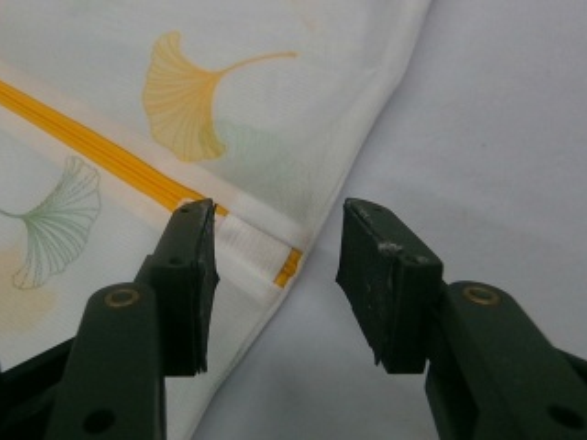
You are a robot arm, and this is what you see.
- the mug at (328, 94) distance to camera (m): not in the image
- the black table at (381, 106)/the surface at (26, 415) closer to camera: black table not visible
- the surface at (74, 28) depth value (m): 0.185
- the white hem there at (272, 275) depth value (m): 0.138
